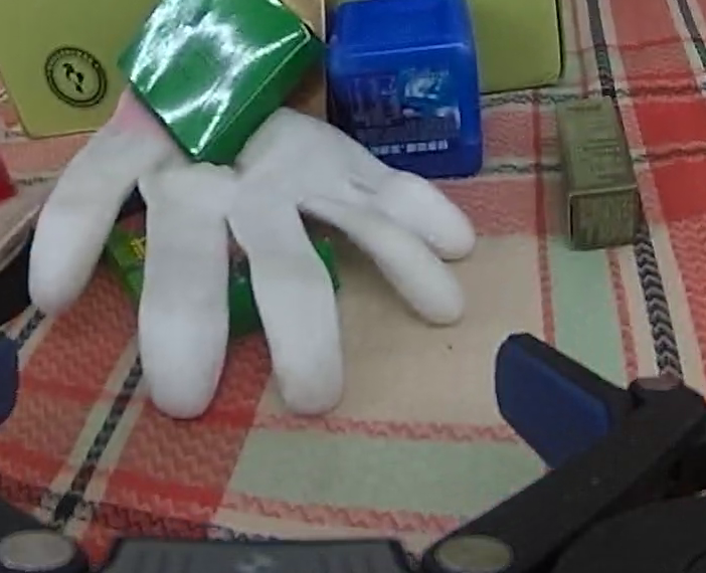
is the cloth at pixel (x=251, y=236) further away than 4 in from cam
Yes
From the viewpoint of this shot, is the spot at (x=9, y=241) under 20 in away?
Yes
What distance separates the spot at (x=633, y=104) from the camera? Report lengths in inches. Leave out the unit.
11.7
Give me the depth of the spot at (x=668, y=362). Report lengths in inches. Leave out the unit.
7.6
Find the depth of the spot at (x=134, y=51). Report lengths in inches. Leave out the unit.
10.7
